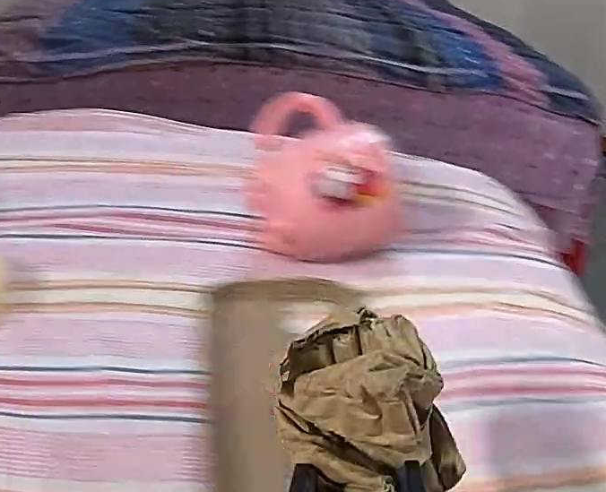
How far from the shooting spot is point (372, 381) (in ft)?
0.368

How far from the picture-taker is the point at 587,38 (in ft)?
6.847

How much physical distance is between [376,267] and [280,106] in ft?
0.378

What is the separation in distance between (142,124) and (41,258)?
15.9 centimetres

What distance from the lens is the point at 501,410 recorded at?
238 mm

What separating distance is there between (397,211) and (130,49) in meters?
0.660

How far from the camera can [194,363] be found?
0.821ft

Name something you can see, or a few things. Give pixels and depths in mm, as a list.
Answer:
- pink mug [324, 193]: 295 mm
- brown phone case [248, 394]: 236 mm
- crumpled brown paper ball [360, 403]: 110 mm

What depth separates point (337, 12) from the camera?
0.962 m

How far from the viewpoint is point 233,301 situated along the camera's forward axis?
11.35 inches

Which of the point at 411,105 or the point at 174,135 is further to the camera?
the point at 411,105

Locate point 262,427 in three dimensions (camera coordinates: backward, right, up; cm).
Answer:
(-22.0, -1.8, -7.4)

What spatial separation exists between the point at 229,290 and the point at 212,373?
5.7 cm

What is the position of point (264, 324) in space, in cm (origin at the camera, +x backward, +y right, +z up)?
(-27.5, -1.9, -3.9)

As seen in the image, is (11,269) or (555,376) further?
(11,269)

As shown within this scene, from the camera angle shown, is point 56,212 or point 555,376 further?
point 56,212

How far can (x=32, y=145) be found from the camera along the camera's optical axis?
15.37 inches

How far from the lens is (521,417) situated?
0.771ft
